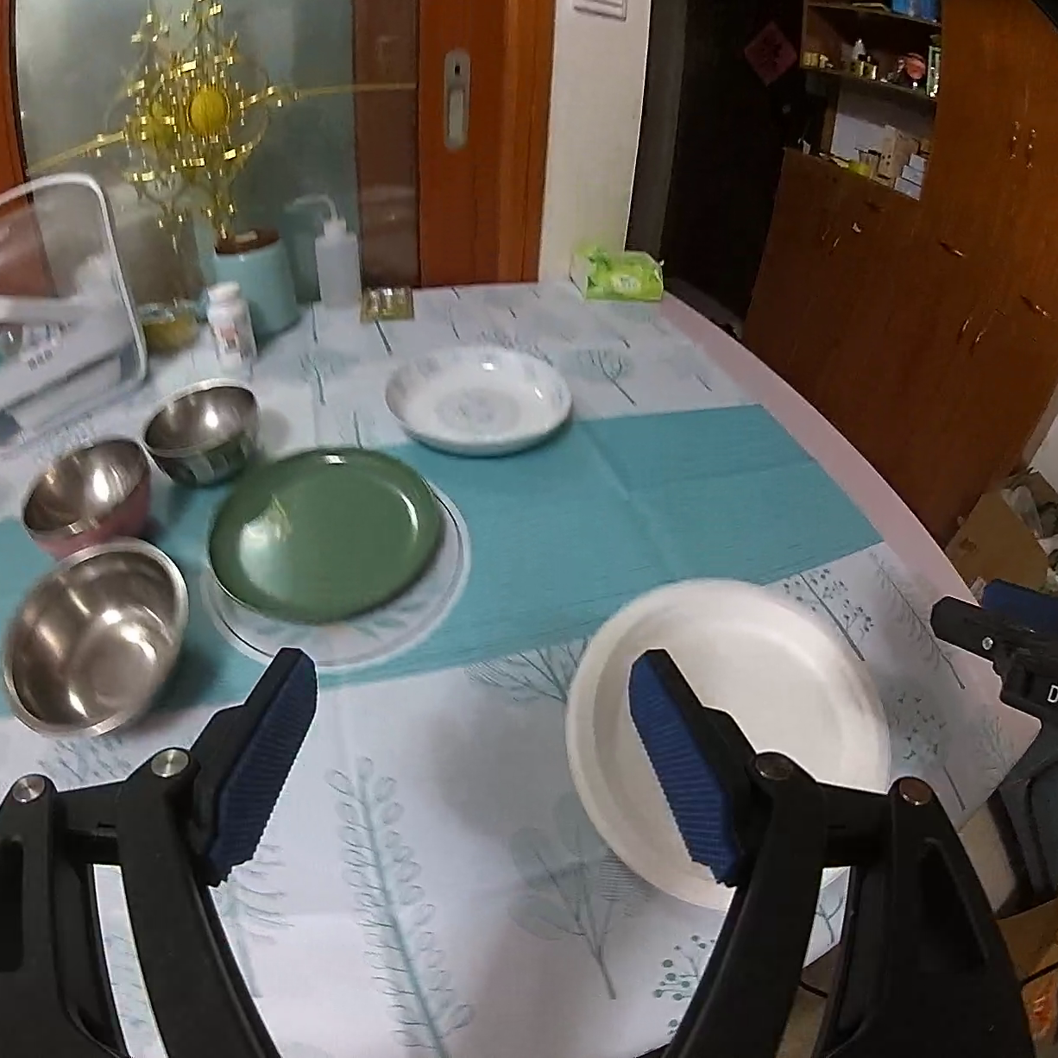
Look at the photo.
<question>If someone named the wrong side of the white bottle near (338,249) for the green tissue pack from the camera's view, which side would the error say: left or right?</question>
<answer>Left.</answer>
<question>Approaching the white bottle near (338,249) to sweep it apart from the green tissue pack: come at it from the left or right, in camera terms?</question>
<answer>Right.</answer>
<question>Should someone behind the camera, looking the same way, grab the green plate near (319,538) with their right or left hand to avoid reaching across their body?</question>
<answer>Left.</answer>
